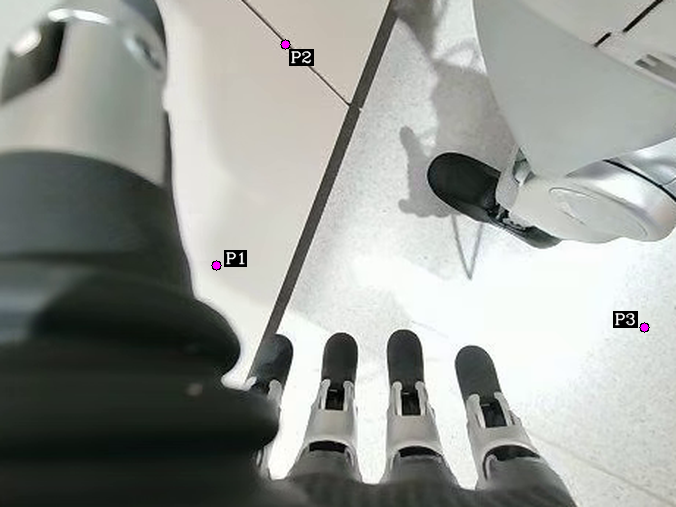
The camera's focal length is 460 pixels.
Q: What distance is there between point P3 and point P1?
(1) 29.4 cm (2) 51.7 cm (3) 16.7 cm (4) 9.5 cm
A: (2)
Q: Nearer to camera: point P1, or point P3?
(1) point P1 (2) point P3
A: (1)
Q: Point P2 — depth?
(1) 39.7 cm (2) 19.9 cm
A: (1)
